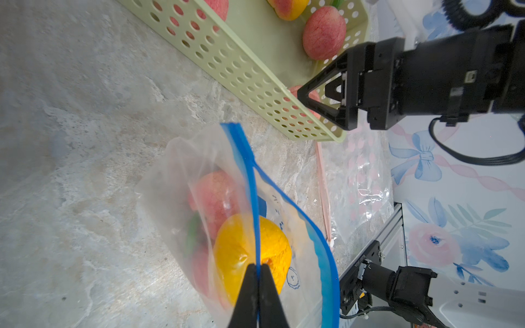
Prompt: To separate the pink fruit near [325, 29] from the gripper, is it good advice to move the pink fruit near [325, 29] toward the camera image's right?
Response: Yes

Prompt: Rebuilding this photo as paper cutout layers, should the pink fruit near [325, 29] be placed behind the yellow fruit near [238, 258]?
Response: Yes

Prompt: From the camera's viewpoint, should the yellow fruit near [238, 258] be moved right or left to close the sideways gap to the pink fruit near [325, 29]?
Response: Right

Prompt: Dragging both straight at the camera, does the yellow fruit near [238, 258] reach it after the pink fruit near [325, 29]?
Response: No

